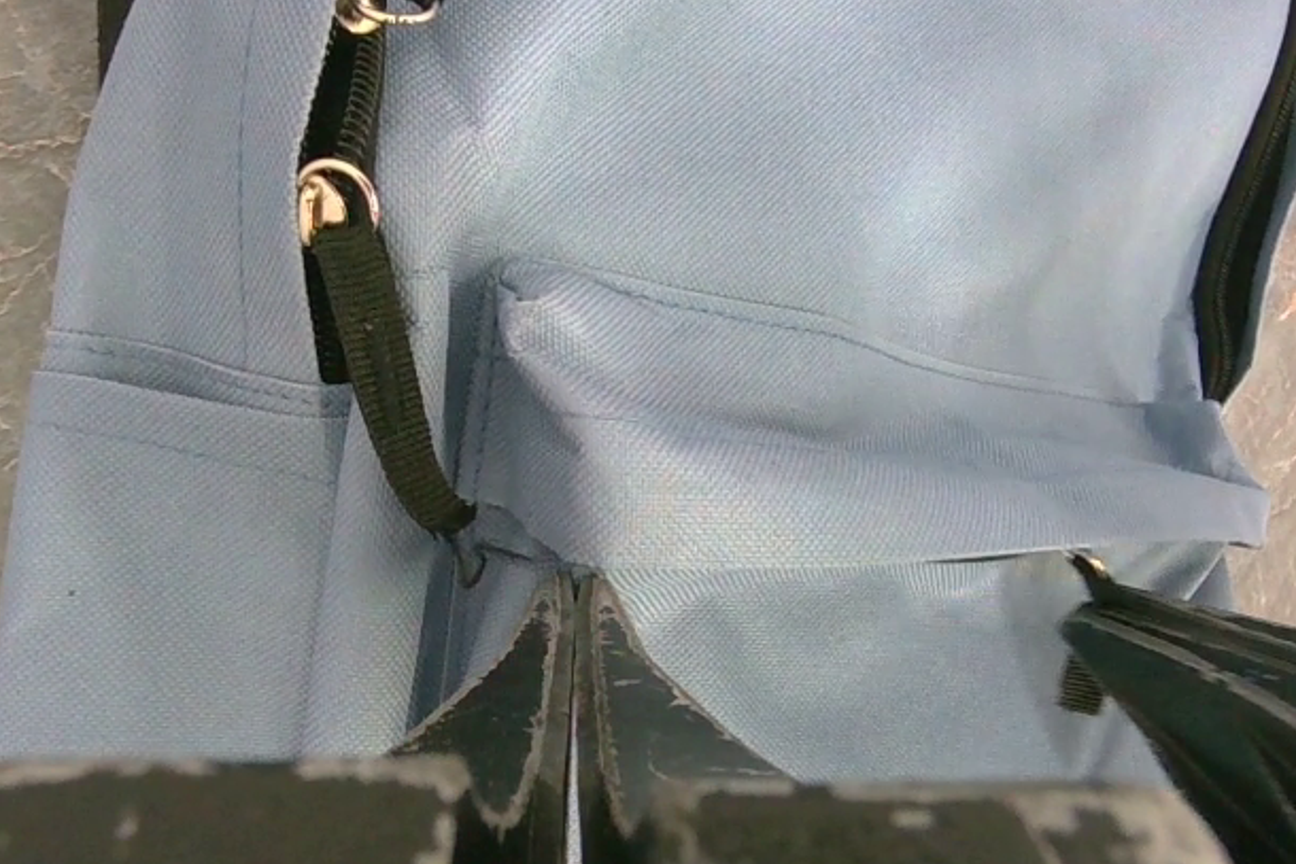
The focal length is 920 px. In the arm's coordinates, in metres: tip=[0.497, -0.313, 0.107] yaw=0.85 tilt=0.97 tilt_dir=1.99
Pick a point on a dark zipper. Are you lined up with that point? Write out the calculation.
Dark zipper: at (1246, 209)
Spot straight below the gripper: (390, 552)
Gap right in the picture: about 0.239 m
Gap up in the picture: about 0.097 m
Picture right, in the arm's axes = (cos(yaw), sin(yaw)) = (cos(0.85), sin(0.85)) = (0.660, 0.751)
Picture up, in the arm's axes = (-sin(yaw), cos(yaw)) = (-0.751, 0.660)
Move = gap right * picture right + gap up * picture up = 0.239 * (0.660, 0.751) + 0.097 * (-0.751, 0.660) = (0.085, 0.244) m
Goal = tip + move = (0.497, -0.313) + (0.085, 0.244) = (0.582, -0.069) m
Distance to move = sqrt(0.085^2 + 0.244^2) = 0.258 m
Lined up (within 0.02 m)? 0.258 >= 0.02, so no
